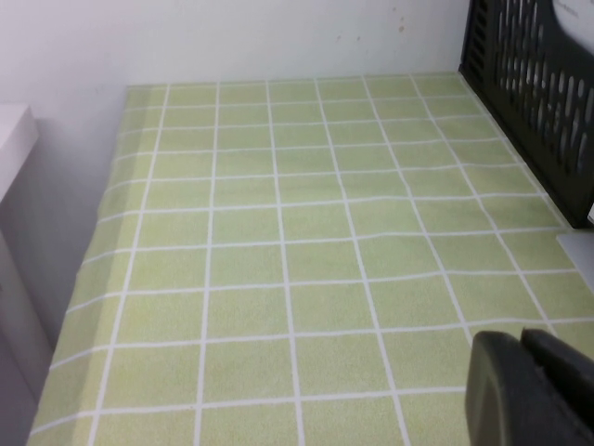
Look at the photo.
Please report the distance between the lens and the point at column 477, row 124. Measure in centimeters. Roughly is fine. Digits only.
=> 49
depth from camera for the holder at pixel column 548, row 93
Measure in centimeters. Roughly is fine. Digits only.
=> 41
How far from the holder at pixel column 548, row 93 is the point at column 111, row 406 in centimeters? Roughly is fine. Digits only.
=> 35
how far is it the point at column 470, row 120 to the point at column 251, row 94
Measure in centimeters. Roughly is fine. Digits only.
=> 20
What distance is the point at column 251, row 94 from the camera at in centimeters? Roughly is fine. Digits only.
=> 54
